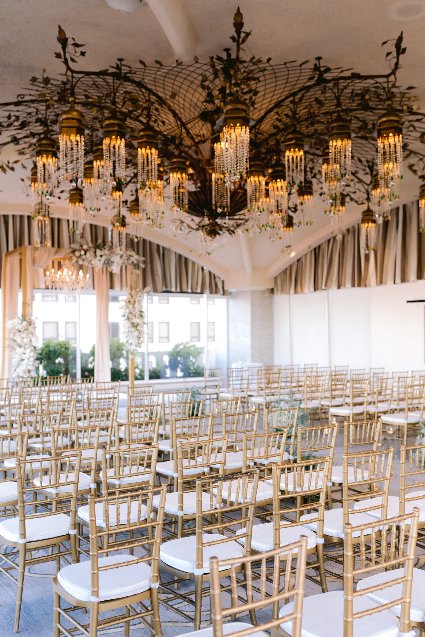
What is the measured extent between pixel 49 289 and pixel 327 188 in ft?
31.5

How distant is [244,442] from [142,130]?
11.9 ft

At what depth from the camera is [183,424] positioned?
24.3ft

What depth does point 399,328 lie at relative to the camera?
13172 mm

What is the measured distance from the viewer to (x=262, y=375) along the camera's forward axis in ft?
39.7

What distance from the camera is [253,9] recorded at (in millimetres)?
5031

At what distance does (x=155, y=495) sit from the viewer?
4793 mm

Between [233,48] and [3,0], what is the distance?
2.35 m

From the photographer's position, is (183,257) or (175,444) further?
(183,257)

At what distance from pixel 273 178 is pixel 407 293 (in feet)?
23.9

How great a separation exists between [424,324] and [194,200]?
23.5 feet

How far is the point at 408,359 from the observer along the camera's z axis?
42.3ft

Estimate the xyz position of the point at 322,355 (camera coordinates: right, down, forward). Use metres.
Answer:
(3.17, 1.08, 15.77)

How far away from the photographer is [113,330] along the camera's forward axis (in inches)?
605

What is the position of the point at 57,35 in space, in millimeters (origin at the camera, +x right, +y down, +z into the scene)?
(-1499, -2735, 5277)

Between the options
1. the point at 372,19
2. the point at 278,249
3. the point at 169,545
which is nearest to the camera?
the point at 169,545

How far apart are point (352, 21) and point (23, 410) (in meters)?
5.11

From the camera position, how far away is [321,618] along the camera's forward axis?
2.32 meters

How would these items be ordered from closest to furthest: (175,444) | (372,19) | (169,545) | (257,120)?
1. (169,545)
2. (175,444)
3. (372,19)
4. (257,120)

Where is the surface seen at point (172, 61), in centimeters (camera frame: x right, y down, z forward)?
(-45, -287, 611)

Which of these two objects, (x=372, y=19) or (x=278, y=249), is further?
(x=278, y=249)

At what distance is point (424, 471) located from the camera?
360 centimetres

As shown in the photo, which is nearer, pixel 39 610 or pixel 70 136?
pixel 39 610
